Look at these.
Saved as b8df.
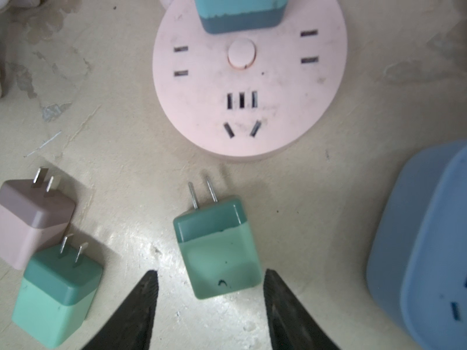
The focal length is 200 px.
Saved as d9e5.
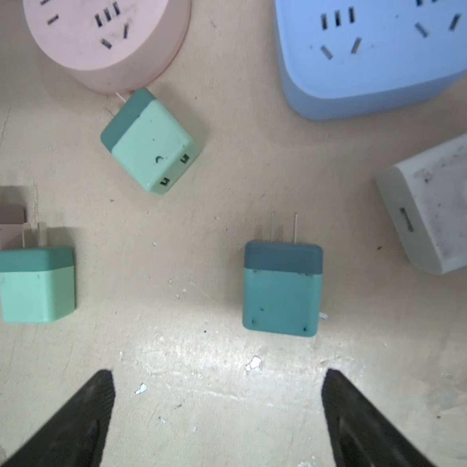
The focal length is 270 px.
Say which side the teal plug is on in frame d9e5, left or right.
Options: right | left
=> left
